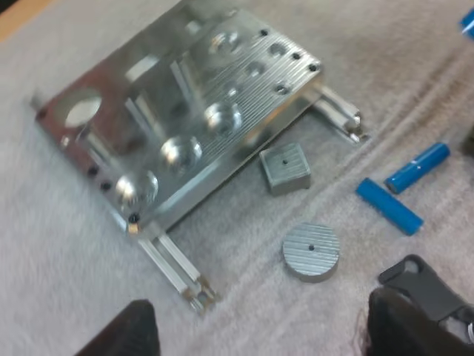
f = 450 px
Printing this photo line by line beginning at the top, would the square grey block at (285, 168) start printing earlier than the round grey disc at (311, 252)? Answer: Yes.
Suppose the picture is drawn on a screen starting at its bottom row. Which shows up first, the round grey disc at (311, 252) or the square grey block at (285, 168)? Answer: The round grey disc.
